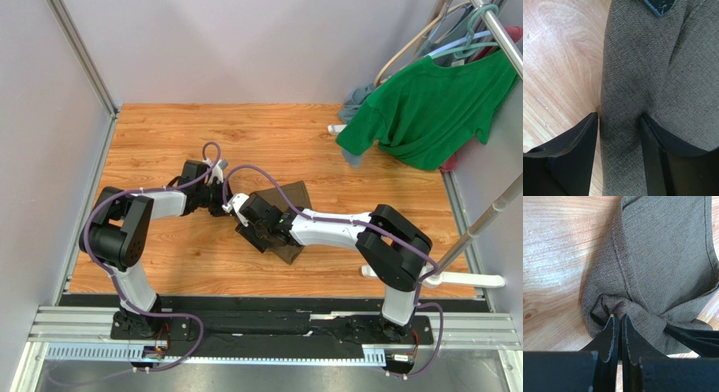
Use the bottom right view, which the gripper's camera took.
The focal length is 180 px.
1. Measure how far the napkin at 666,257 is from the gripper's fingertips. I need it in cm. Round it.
approx. 10 centimeters
